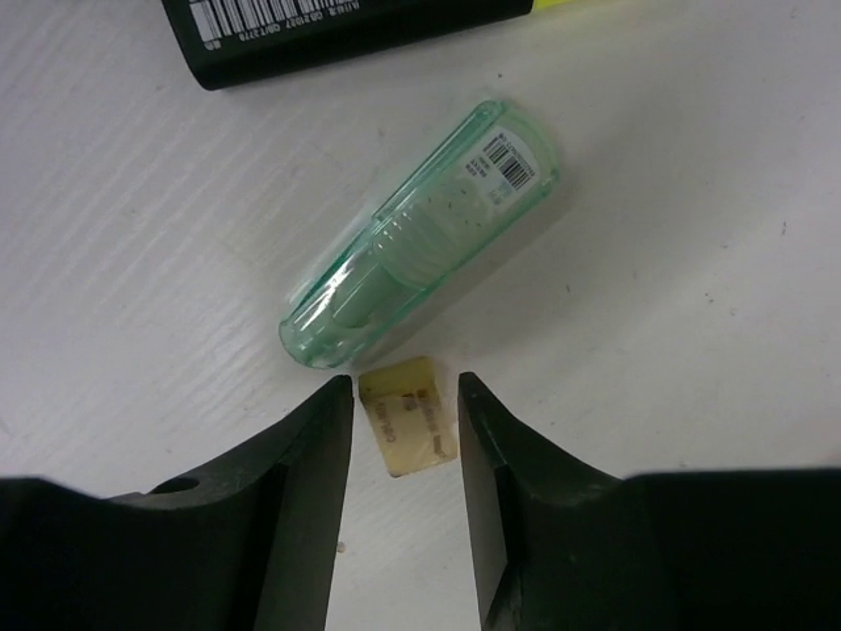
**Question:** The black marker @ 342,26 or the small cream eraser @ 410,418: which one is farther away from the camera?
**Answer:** the small cream eraser

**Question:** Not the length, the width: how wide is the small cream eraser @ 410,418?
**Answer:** 2.2 cm

